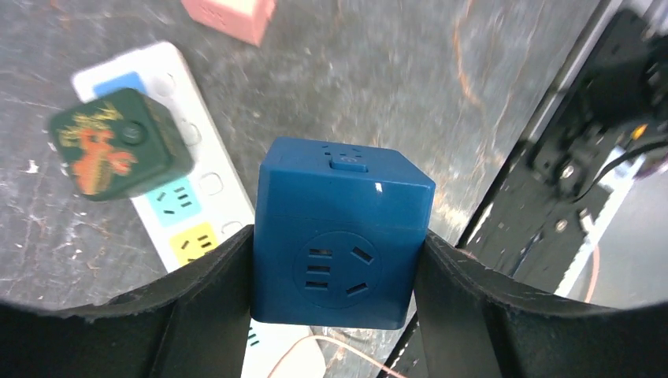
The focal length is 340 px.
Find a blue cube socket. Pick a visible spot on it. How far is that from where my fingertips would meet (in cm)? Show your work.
Where the fingertips would meet: pixel (334, 232), depth: about 14.9 cm
Blue cube socket: pixel (346, 194), depth: about 11.0 cm
Forward = object depth - fingertip depth = 11.0 - 14.9 = -3.9 cm
Right of the fingertips: about 0.4 cm
Down from the fingertips: about -1.7 cm
Total distance = sqrt(forward^2 + right^2 + down^2) = sqrt((-3.9)^2 + 0.4^2 + (-1.7)^2) = 4.3 cm
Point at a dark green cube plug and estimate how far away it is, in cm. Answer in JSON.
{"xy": [116, 139], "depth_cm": 20.0}
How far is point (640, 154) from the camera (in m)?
0.357
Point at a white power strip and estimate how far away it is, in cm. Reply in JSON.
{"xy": [193, 212], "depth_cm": 26.5}
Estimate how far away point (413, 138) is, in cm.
32.2
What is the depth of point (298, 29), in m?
0.301
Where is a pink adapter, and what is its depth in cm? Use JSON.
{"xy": [239, 17], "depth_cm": 24.6}
